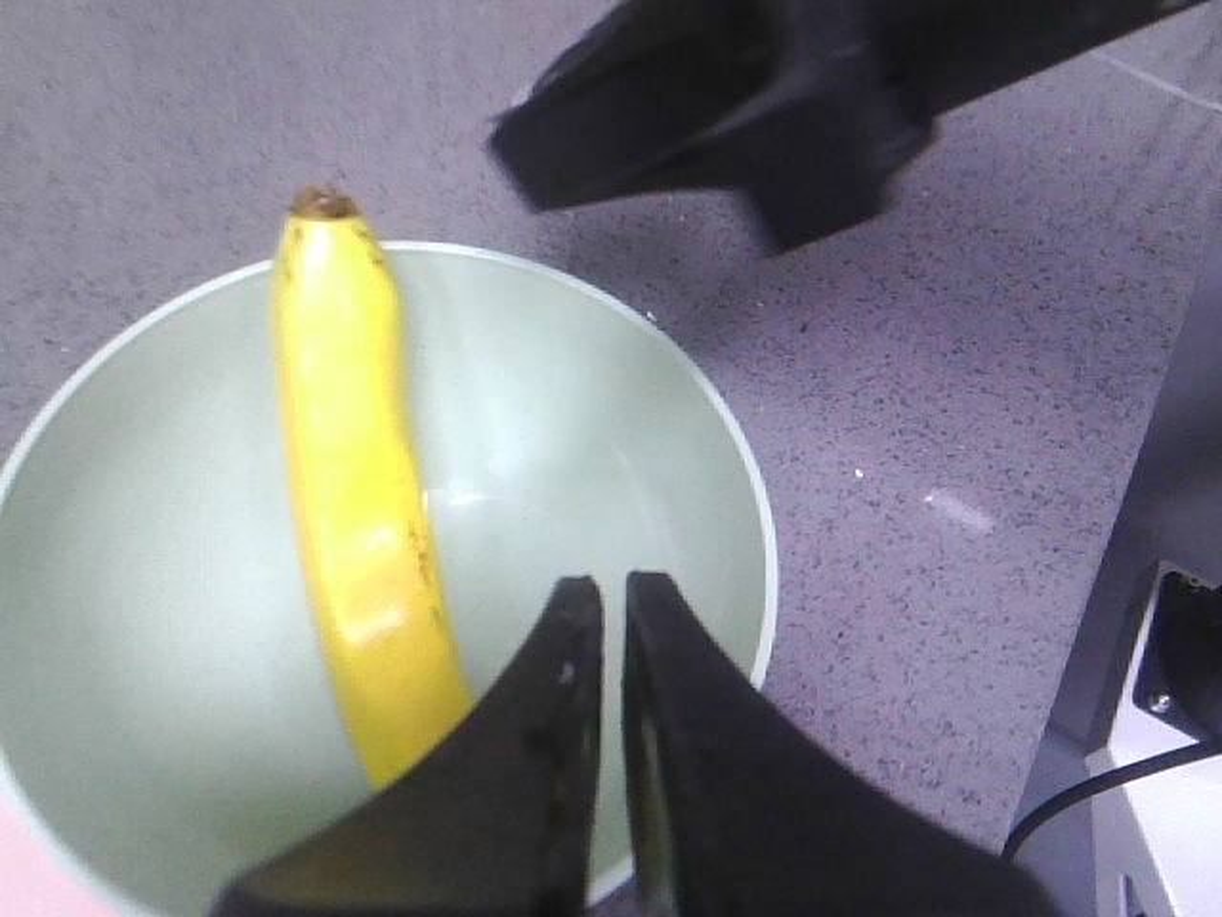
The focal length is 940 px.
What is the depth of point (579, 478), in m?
0.323
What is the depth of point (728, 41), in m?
0.183
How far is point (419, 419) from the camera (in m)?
0.327
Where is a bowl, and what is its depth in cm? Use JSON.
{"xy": [554, 423], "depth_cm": 32.3}
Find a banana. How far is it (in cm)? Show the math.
Position in the image: (354, 497)
Endpoints: (290, 498), (418, 475)
Size in the image = sqrt((418 - 290)**2 + (498 - 475)**2) = 130 px
Actual size ~ 3.6 cm
Depth = focal length * actual size / size in the image = 940 * 3.6 / 130 = 26.0 cm
